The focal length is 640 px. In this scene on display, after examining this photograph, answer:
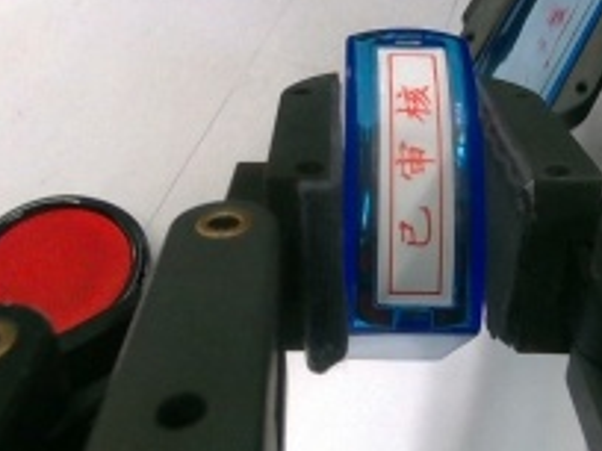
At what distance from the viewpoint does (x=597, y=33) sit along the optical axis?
0.16 metres

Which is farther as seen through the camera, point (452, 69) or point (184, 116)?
point (184, 116)

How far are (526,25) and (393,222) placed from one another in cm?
9.8

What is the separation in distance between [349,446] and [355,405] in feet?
0.05

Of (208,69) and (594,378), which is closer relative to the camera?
(594,378)

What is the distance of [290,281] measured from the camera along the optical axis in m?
0.09

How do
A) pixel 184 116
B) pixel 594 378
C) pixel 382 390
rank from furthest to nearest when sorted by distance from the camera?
1. pixel 184 116
2. pixel 382 390
3. pixel 594 378

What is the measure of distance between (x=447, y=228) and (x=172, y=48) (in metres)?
0.28

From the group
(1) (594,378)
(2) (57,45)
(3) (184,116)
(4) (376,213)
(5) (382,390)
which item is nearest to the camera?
(1) (594,378)

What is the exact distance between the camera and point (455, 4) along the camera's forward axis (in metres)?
0.37

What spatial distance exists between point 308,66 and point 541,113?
24.8cm

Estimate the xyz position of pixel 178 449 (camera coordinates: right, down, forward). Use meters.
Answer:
(-0.009, 0.017, 0.052)

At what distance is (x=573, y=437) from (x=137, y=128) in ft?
0.75

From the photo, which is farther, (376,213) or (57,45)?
(57,45)

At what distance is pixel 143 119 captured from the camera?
0.31 m

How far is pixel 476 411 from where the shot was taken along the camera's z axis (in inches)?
9.10

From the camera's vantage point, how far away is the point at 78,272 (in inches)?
9.84

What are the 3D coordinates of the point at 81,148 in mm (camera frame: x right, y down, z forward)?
(-100, -36, 302)

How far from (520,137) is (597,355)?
3.3 cm

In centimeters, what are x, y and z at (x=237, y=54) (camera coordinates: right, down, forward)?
(-3.3, -9.1, 34.1)

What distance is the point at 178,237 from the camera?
7.9 centimetres

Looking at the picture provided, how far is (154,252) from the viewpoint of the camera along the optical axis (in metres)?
0.27

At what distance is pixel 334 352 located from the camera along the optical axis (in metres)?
0.10
